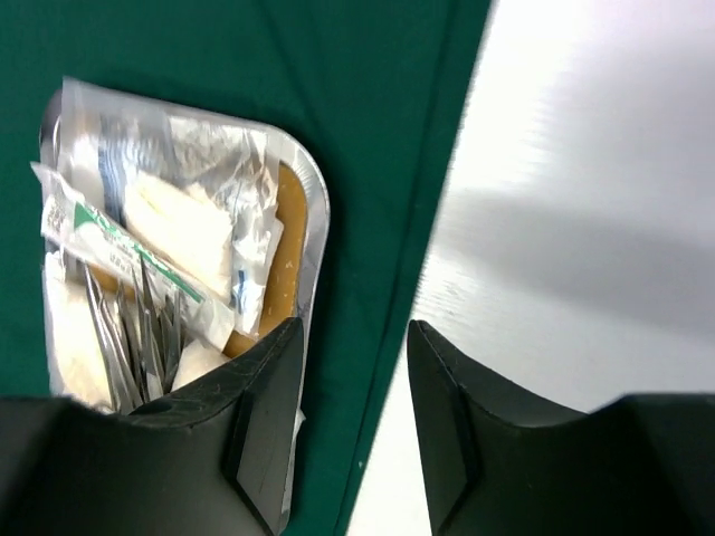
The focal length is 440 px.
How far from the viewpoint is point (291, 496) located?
0.849ft

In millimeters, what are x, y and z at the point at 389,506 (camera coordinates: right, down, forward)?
(19, 135, 245)

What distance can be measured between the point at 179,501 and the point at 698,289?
18.1 cm

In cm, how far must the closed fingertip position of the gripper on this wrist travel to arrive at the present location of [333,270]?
6.6

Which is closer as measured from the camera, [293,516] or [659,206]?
[659,206]

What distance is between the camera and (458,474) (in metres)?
0.070

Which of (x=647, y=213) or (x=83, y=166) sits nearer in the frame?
(x=647, y=213)

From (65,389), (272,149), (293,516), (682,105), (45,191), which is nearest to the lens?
(682,105)

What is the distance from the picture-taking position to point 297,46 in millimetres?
188

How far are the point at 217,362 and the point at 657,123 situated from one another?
8.87 inches

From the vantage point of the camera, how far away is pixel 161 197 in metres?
0.207

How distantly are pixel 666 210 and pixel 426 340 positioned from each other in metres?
0.107

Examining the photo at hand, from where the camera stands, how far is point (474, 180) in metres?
0.177

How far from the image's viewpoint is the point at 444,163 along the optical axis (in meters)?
0.179

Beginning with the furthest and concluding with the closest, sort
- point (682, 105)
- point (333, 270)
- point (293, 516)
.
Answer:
point (293, 516), point (333, 270), point (682, 105)

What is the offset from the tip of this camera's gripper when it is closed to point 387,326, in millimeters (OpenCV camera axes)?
(18, 10, 62)

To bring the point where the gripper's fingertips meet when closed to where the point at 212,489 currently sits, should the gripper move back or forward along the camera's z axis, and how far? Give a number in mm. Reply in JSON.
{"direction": "back", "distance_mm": 86}

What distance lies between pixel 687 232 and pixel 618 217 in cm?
2.3

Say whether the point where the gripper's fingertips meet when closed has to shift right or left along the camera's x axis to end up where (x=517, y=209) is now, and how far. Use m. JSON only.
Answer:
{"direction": "right", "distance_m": 0.067}

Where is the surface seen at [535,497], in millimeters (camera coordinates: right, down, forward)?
(20, 26, 49)

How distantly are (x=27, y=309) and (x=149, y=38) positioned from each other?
232 millimetres

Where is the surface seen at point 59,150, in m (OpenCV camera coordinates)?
(-0.158, -0.062, 0.232)

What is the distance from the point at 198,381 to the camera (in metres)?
0.092

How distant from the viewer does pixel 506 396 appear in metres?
0.079

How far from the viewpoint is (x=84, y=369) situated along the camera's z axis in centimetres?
28.6

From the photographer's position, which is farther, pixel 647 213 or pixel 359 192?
pixel 359 192

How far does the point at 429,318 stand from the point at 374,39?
12.1 cm
